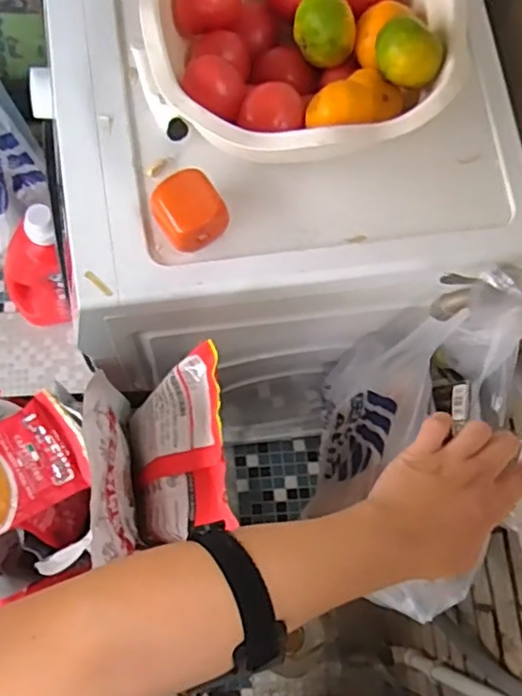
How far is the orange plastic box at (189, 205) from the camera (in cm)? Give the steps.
Edge pixels: (165, 178), (210, 244)
True size: about 7.5 cm
Size in pixels = sqrt((210 - 165)^2 + (244 - 178)^2) = 80 px
Focal length: about 630 px
Distance = focal length * true size / size in pixels = 630 * 7.5 / 80 = 59.1 cm
